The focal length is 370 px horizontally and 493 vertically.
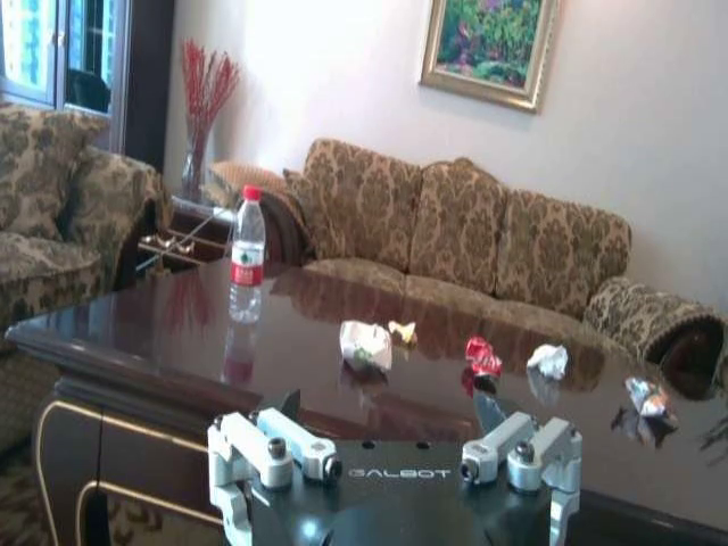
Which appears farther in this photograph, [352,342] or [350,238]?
[350,238]

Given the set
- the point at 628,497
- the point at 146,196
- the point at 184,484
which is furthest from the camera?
the point at 146,196

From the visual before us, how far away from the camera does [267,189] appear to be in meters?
1.727

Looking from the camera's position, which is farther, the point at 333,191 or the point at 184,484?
the point at 333,191

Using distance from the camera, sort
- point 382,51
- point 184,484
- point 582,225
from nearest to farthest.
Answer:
1. point 184,484
2. point 582,225
3. point 382,51

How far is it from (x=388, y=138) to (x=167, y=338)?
2.152 meters

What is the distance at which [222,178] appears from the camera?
217.6 centimetres

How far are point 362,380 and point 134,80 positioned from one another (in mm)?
2492

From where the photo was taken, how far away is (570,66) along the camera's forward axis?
2408 mm

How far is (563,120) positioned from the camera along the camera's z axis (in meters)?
2.451

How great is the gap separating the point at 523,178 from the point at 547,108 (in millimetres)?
368

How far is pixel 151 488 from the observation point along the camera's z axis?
61.9 centimetres

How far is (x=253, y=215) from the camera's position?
72.6 cm

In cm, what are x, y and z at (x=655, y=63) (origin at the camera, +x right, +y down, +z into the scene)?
(183.8, -102.5, 235.1)

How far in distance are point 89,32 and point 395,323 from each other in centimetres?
261.4

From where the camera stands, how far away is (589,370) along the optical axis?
1.022 m

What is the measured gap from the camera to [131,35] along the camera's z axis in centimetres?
225.4

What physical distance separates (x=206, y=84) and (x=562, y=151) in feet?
8.056

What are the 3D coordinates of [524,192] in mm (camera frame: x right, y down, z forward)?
(965, -388, 2281)

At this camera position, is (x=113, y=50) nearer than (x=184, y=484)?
No

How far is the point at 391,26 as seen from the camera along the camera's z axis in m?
2.492

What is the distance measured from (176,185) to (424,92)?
6.123 feet

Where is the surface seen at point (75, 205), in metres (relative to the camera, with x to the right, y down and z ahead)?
(-1.006, -0.182, 1.251)
